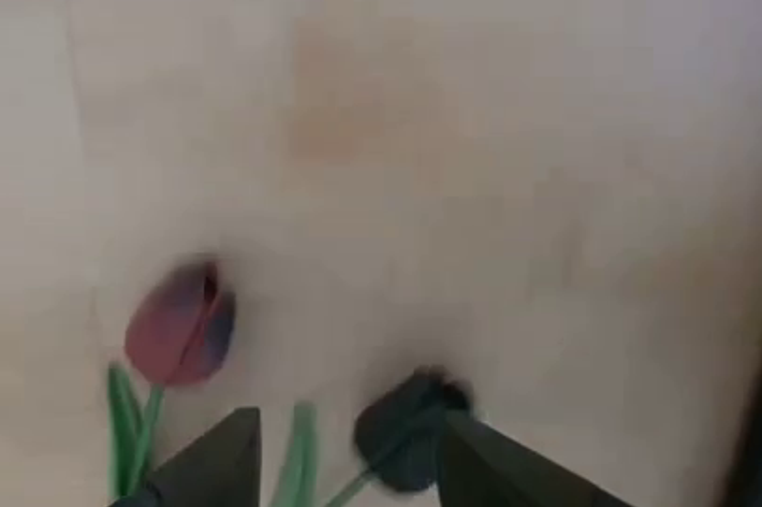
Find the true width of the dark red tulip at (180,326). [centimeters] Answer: 4 cm
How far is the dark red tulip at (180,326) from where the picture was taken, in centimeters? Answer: Approximately 19 cm.
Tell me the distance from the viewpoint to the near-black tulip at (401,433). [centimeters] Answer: Somewhere near 21 cm.
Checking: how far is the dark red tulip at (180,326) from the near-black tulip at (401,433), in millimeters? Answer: Approximately 83 mm.
